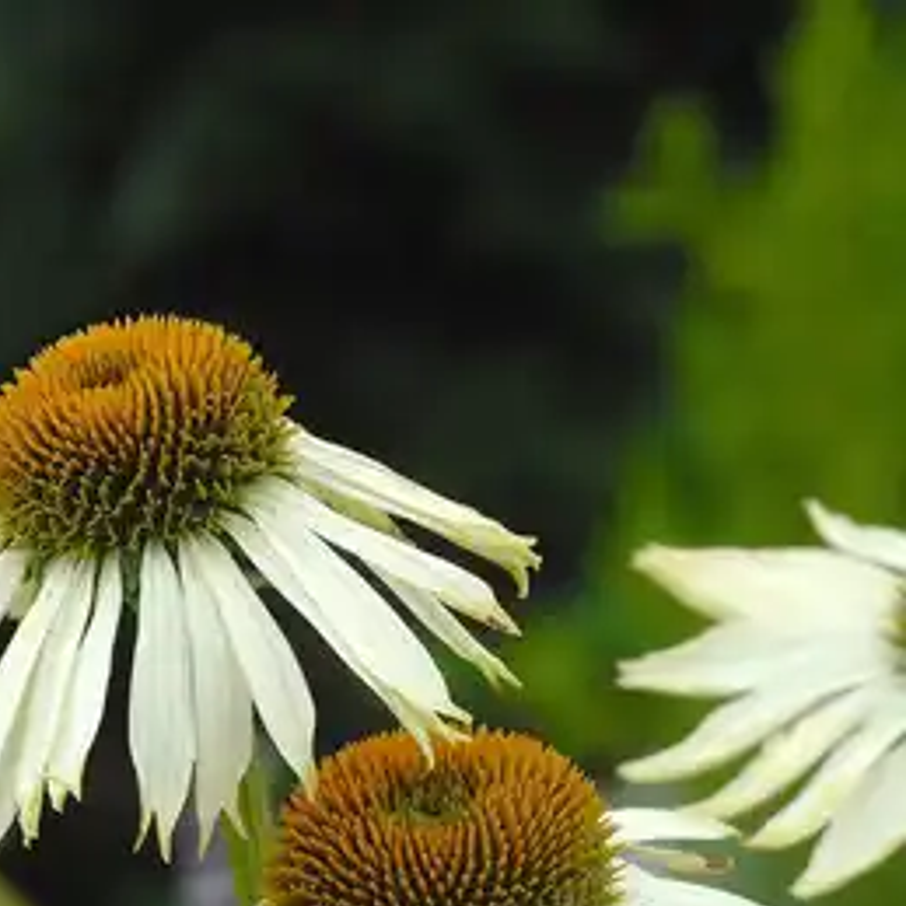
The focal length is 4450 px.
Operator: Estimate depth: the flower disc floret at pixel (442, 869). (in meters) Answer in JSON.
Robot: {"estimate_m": 0.468}
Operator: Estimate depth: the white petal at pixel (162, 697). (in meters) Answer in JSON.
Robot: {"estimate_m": 0.444}
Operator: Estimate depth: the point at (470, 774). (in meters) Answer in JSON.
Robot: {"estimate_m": 0.480}
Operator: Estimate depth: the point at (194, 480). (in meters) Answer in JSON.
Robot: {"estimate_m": 0.465}
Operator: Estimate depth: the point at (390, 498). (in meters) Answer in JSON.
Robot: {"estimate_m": 0.462}
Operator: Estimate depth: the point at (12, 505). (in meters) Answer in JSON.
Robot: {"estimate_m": 0.472}
